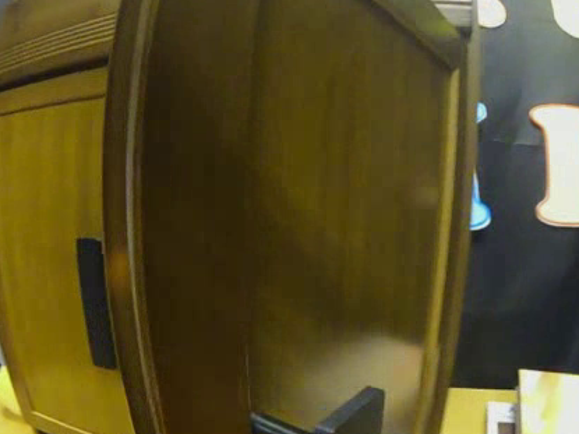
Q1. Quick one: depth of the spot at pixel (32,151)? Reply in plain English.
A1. Maybe 43.4 centimetres.

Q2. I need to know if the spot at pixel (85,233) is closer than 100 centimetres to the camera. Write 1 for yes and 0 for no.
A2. 1

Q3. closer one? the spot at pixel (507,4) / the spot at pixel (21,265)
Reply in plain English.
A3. Going with the spot at pixel (21,265).

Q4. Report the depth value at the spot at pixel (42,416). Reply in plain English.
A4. Close to 51.5 centimetres.

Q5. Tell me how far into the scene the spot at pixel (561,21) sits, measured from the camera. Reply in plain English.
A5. About 87.8 centimetres.

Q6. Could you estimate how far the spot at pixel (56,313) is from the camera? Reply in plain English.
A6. 45.6 centimetres, roughly.

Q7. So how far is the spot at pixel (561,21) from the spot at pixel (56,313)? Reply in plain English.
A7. The distance is about 123.7 centimetres.

